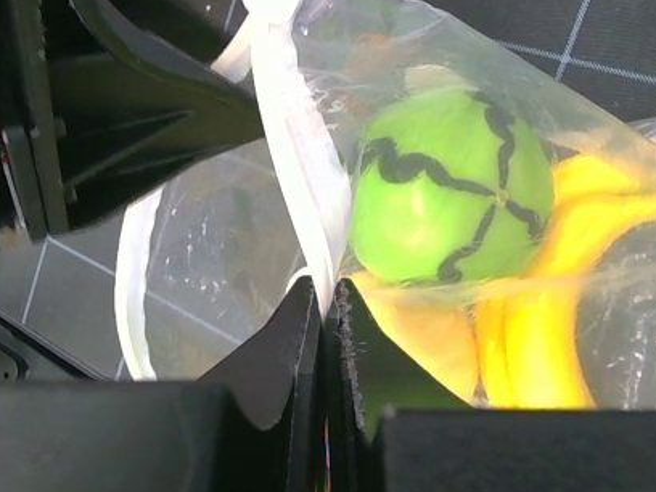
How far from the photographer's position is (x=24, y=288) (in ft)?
1.615

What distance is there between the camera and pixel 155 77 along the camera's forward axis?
159 mm

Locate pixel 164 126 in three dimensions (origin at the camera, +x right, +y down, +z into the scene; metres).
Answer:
(-0.046, -0.034, 0.178)

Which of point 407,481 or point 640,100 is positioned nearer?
point 407,481

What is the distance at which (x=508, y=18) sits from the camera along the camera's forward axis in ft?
1.069

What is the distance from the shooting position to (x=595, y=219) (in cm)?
27.7

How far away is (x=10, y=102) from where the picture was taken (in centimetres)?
14.2

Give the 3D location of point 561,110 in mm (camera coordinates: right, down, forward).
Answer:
(112, -65, 296)

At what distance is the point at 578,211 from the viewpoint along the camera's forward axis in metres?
0.276

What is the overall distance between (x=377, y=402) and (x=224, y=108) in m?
0.134

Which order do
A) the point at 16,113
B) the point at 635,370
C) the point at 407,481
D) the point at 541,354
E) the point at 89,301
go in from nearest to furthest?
the point at 407,481 → the point at 16,113 → the point at 541,354 → the point at 635,370 → the point at 89,301

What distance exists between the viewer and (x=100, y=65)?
0.145m

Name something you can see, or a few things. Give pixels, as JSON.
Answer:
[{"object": "green round fruit", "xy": [446, 184]}]

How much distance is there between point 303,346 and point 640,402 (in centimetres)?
25.6

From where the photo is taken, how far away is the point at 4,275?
1.650 feet

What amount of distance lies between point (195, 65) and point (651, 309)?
238mm

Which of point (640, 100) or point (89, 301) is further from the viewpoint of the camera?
point (89, 301)

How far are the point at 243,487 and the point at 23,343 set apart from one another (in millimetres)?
493
